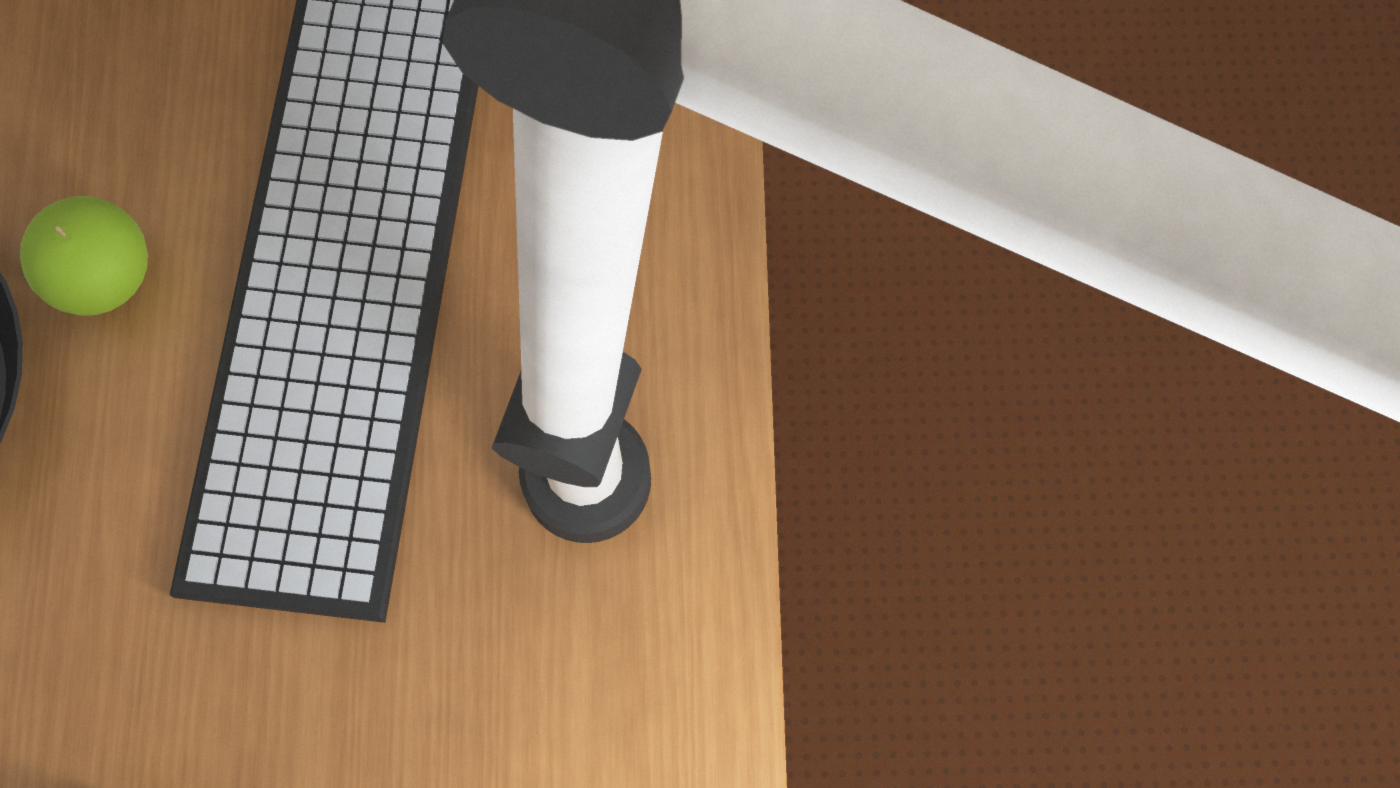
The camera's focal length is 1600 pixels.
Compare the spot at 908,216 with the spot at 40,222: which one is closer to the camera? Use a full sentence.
Of the spot at 908,216 and the spot at 40,222, the one in front from the camera's view is the spot at 40,222.

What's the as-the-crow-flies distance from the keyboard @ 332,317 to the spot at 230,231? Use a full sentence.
The vector from the keyboard @ 332,317 to the spot at 230,231 has a length of 10.1 cm.

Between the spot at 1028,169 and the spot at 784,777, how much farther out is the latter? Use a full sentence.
The spot at 784,777 sits deeper in the scene than the spot at 1028,169, by 55.0 cm.

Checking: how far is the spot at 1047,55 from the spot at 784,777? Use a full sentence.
The actual distance between the spot at 1047,55 and the spot at 784,777 is close to 121.2 cm.

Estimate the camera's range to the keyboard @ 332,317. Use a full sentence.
The distance between the lens and the keyboard @ 332,317 is 101.2 cm.

